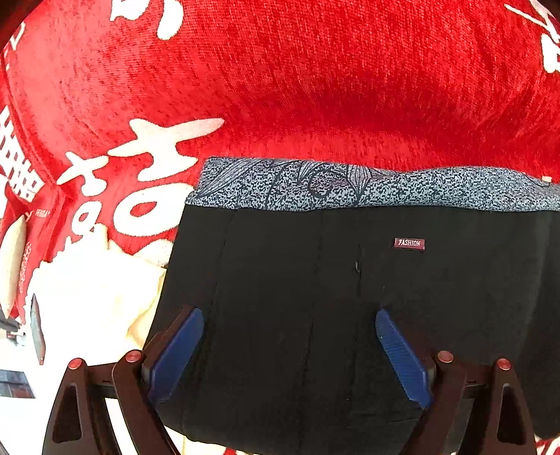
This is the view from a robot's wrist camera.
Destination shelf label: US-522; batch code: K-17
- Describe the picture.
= A black garment with a patterned grey band lies on red fabric with white characters, with two gripper jaws in front.
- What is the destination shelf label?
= US-522
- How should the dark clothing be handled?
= Gently pinch the fabric, avoiding snags
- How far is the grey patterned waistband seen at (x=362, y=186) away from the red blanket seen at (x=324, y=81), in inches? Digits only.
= 3.6
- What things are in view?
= Black garment, red fabric, cream cloth, gripper jaws
